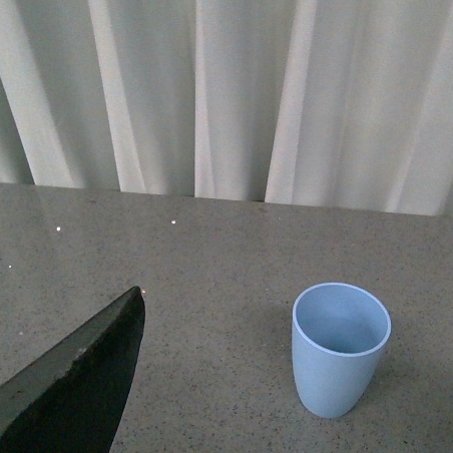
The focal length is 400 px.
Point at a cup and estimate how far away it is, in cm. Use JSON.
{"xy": [341, 322], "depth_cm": 37.1}
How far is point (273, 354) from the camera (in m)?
0.411
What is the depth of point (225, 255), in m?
0.548
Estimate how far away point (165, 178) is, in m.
0.673
